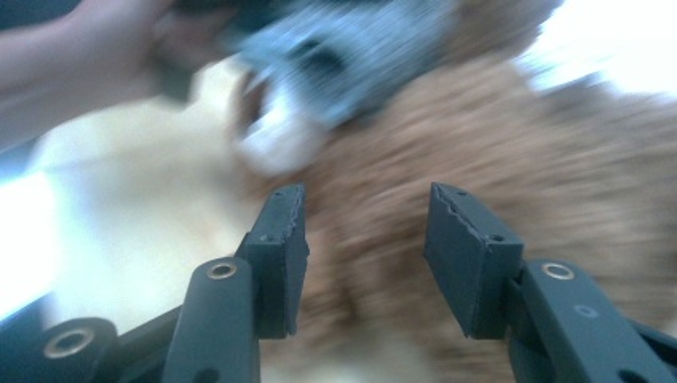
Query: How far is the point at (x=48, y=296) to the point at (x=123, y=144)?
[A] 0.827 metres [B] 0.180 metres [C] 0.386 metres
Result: B
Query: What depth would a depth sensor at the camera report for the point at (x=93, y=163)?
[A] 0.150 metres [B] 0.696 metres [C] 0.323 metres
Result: C
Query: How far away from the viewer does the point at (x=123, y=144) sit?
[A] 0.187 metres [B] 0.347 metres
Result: B
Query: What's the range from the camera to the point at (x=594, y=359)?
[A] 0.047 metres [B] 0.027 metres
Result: A
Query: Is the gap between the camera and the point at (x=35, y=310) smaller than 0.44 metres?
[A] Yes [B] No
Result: A
